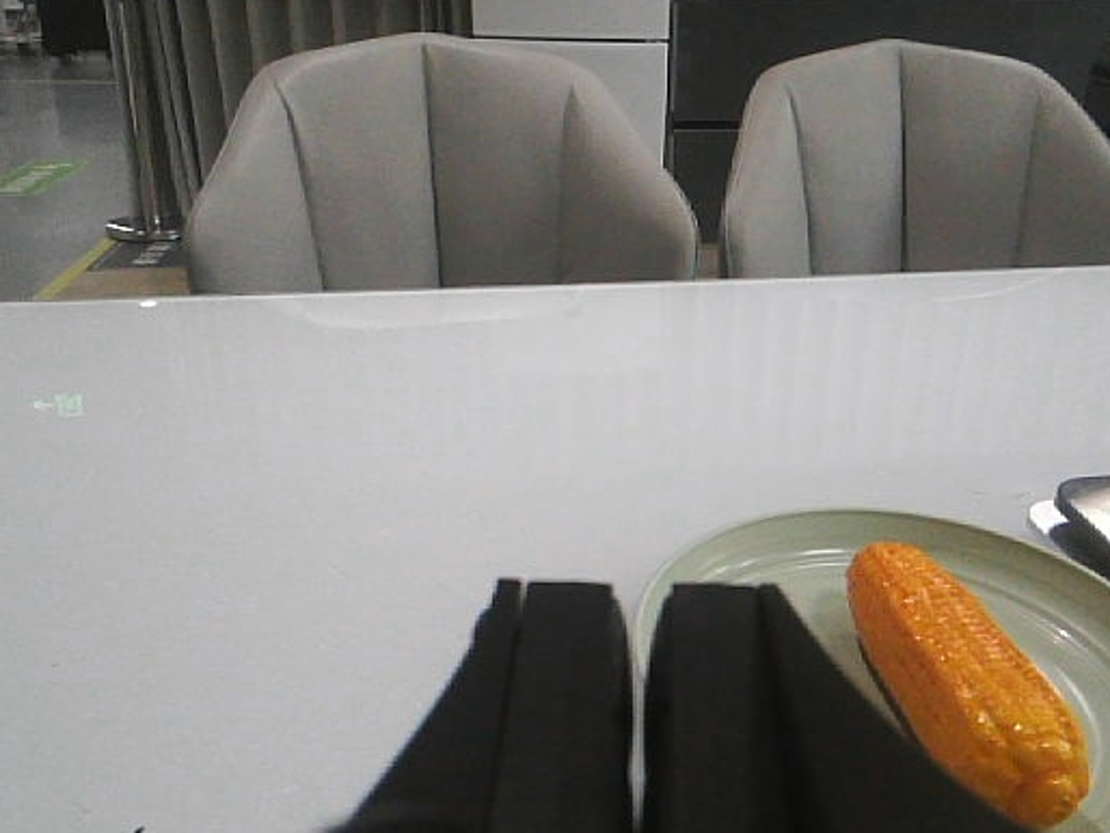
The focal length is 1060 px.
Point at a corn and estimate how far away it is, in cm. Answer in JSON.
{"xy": [987, 715], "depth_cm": 32.7}
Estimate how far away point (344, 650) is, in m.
0.420
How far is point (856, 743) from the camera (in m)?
0.081
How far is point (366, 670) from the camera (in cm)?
40.9
